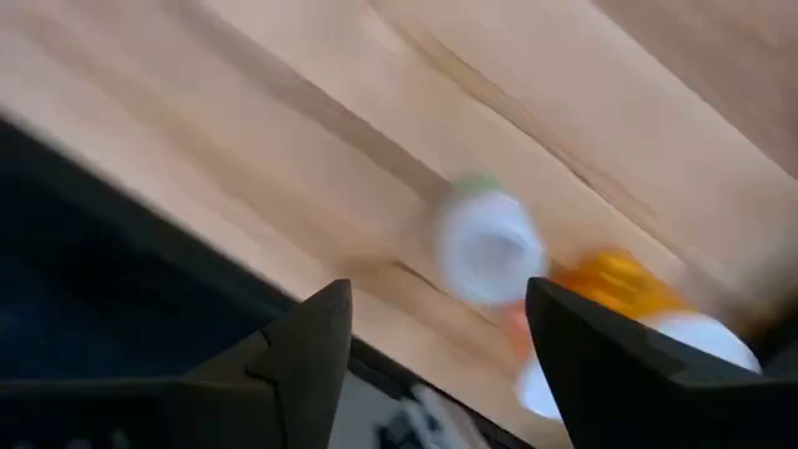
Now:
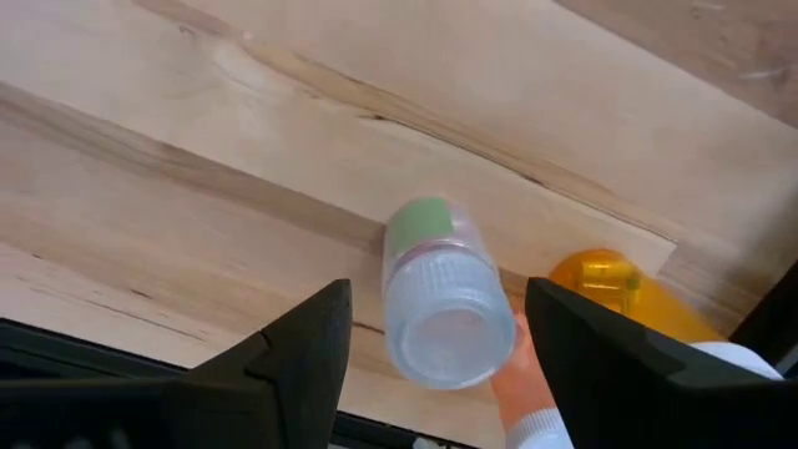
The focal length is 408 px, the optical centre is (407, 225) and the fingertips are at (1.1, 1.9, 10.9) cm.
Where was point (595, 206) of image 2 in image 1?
[624, 212]
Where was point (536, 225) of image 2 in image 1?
[573, 214]
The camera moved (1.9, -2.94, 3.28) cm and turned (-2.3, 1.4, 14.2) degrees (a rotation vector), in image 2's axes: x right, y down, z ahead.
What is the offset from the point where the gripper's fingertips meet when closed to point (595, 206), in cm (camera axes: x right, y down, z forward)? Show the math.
Same point in image 1: (624, 212)
Lens distortion: small
With the camera's turn undone = (624, 212) rotated by (2.3, -1.4, -14.2) degrees = (601, 145)
Shift in y = 145 - 206 = -61 px
Pixels from centre = 145 - 225 = -80 px
Depth = (focal length · move down - pixels from centre · move ahead) / shift = (408 · (-2.94) - (-80) · 3.28) / (-61) = (-1199.52 - (-262.4)) / (-61) = -937.12 / (-61) = 15.4 cm
Right of the camera = (x - centre x) · depth / focal length = (595 - 407) · 15.4 / 408 = 7.1 cm
Down from the camera = (y - centre y) · depth / focal length = (206 - 225) · 15.4 / 408 = -0.7 cm
Offset = (right, down, depth) - fingertips = (7.1, -0.7, 15.4) - (1.1, 1.9, 10.9) = (6.0, -2.6, 4.5) cm
Would closing now pinch that exact spot? no
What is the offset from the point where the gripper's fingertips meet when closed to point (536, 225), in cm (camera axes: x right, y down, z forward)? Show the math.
Same point in image 1: (573, 214)
Lens distortion: small
With the camera's turn undone = (573, 214) rotated by (2.3, -1.4, -14.2) degrees = (552, 159)
Shift in y = 159 - 225 = -66 px
Pixels from centre = 159 - 225 = -66 px
Depth = (focal length · move down - pixels from centre · move ahead) / shift = (408 · (-2.94) - (-66) · 3.28) / (-66) = (-1199.52 - (-216.48)) / (-66) = -983.04 / (-66) = 14.9 cm
Right of the camera = (x - centre x) · depth / focal length = (536 - 407) · 14.9 / 408 = 4.7 cm
Down from the camera = (y - centre y) · depth / focal length = (225 - 225) · 14.9 / 408 = 0.0 cm
Offset = (right, down, depth) - fingertips = (4.7, 0.0, 14.9) - (1.1, 1.9, 10.9) = (3.6, -1.9, 4.0) cm
Would closing now pinch that exact spot? no
